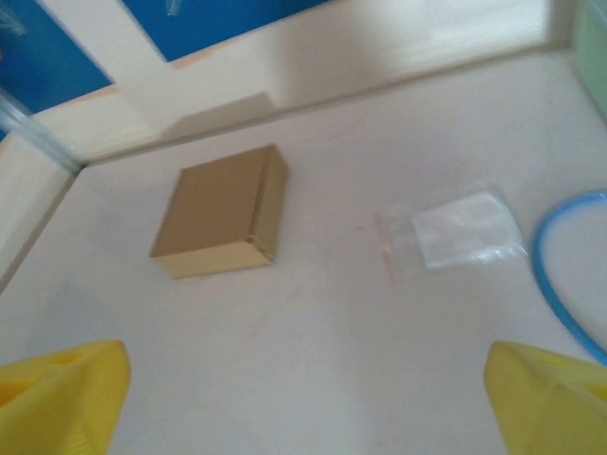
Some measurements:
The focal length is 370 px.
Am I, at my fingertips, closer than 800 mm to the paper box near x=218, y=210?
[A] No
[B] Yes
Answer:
B
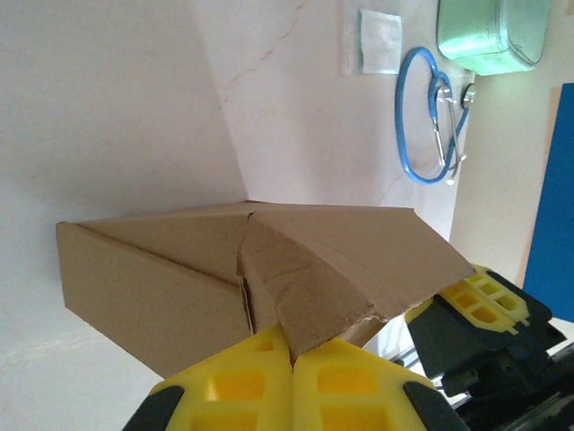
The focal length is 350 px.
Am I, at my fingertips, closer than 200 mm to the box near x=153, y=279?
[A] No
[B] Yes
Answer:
B
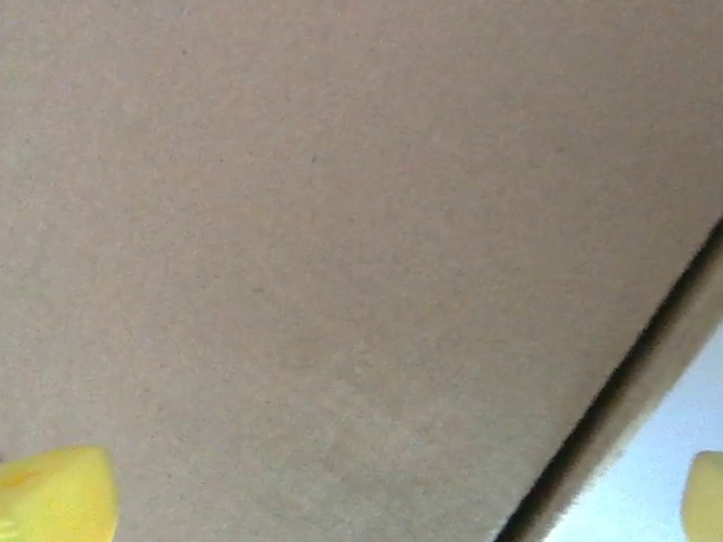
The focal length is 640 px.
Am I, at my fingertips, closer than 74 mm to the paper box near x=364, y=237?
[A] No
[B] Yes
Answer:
B
